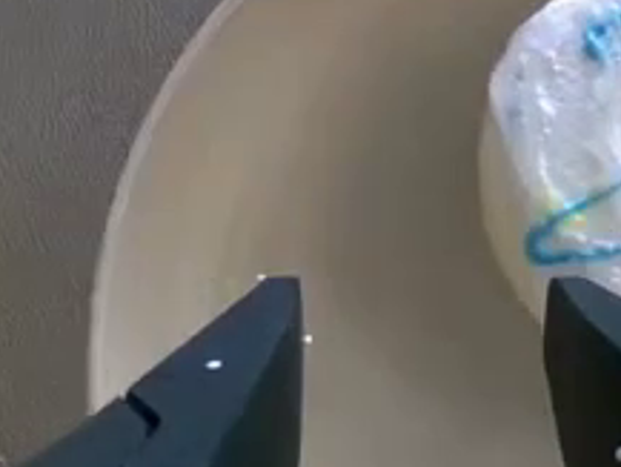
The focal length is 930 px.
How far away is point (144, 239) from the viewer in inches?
6.84

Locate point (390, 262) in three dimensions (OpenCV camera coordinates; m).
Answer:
(0.016, 0.005, 0.180)

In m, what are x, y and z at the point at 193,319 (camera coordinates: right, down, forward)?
(-0.022, 0.016, 0.178)

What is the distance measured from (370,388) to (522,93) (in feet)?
0.21

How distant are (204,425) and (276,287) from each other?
0.03 metres

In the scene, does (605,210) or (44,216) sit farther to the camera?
(44,216)

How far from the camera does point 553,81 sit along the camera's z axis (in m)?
0.16

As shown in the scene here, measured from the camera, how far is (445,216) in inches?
7.08

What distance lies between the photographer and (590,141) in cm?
15.1

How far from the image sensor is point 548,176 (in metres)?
0.15

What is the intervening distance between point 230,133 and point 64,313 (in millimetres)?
57

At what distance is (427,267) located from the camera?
179mm

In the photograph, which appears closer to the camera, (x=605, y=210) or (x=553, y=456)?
(x=605, y=210)

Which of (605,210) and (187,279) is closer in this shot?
(605,210)

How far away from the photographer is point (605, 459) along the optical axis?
0.291 ft

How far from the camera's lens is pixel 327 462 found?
0.18 meters

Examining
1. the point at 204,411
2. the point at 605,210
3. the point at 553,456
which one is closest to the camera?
the point at 204,411

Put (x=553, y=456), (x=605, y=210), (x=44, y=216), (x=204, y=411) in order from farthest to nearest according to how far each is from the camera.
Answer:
1. (x=44, y=216)
2. (x=553, y=456)
3. (x=605, y=210)
4. (x=204, y=411)

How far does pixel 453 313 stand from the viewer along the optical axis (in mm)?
178

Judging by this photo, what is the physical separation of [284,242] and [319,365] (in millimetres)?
24

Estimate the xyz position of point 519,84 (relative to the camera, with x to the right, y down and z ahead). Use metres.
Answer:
(0.036, -0.026, 0.156)

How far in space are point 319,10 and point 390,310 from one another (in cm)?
5.9

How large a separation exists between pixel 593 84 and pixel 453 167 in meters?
0.04
